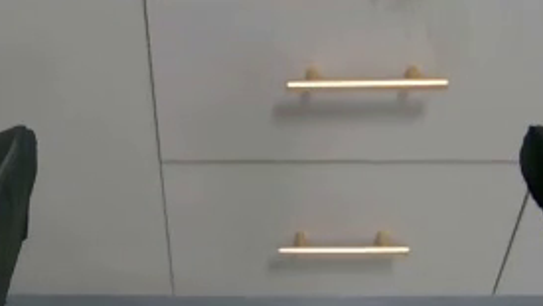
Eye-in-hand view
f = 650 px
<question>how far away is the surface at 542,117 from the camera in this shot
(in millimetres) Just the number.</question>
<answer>658</answer>
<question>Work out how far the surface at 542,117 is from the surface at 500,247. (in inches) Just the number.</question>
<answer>7.2</answer>
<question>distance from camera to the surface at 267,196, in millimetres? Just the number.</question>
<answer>716</answer>
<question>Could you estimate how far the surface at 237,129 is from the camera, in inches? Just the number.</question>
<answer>26.0</answer>
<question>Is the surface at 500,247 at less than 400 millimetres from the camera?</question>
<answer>no</answer>
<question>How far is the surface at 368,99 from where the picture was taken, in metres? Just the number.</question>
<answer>0.640</answer>
